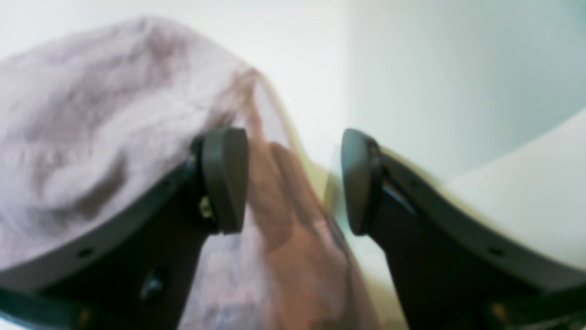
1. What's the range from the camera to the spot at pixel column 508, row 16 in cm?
12.1 centimeters
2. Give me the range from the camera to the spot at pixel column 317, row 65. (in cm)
12.8 centimeters
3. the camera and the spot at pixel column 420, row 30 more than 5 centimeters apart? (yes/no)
yes
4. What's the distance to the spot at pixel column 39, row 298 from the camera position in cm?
4.0 centimeters
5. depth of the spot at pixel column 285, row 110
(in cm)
12.7 centimeters
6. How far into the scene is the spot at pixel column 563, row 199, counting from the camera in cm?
10.9 centimeters
